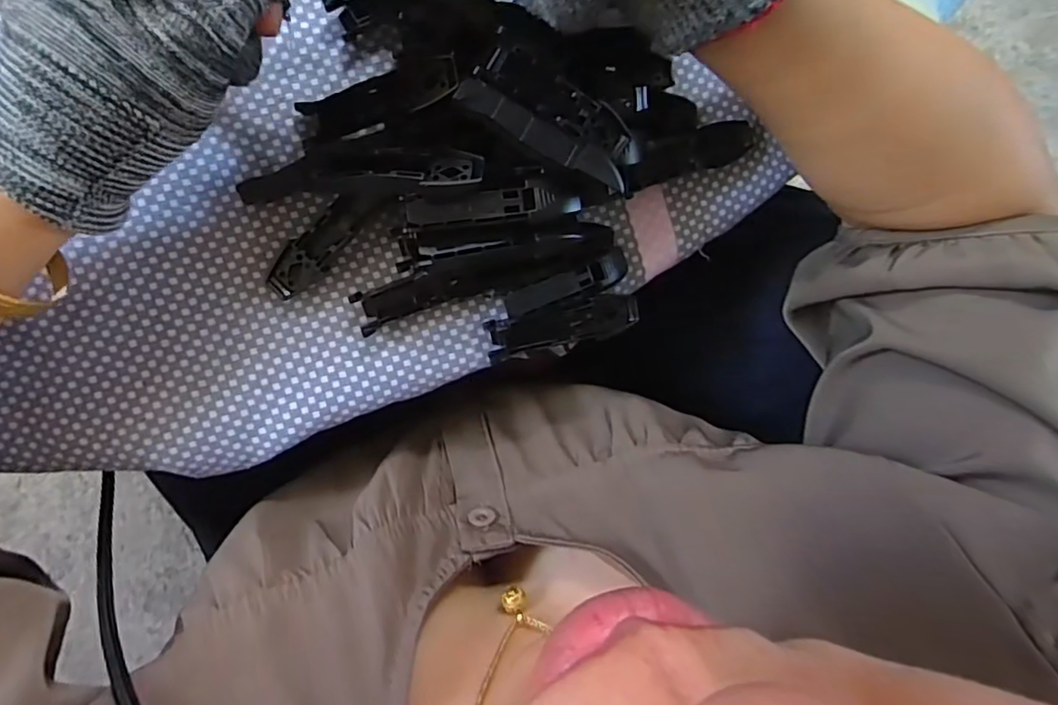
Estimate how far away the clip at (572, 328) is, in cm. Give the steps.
Edge pixels: (492, 344), (636, 305)
Actual size ~ 6.6 cm
Apparent size = sqrt((636 - 492)**2 + (344 - 305)**2) = 149 px
Focal length ~ 600 px
Distance from the camera = focal length * actual size / apparent size = 600 * 6.6 / 149 = 26.6 cm
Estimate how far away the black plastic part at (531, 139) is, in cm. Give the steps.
Edge pixels: (457, 90), (623, 183)
Actual size ~ 6.7 cm
Apparent size = sqrt((623 - 457)**2 + (183 - 90)**2) = 190 px
Distance from the camera = focal length * actual size / apparent size = 600 * 6.7 / 190 = 21.2 cm
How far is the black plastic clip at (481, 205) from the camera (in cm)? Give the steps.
Edge pixels: (404, 211), (578, 195)
Actual size ~ 6.5 cm
Apparent size = sqrt((578 - 404)**2 + (211 - 195)**2) = 175 px
Distance from the camera = focal length * actual size / apparent size = 600 * 6.5 / 175 = 22.3 cm
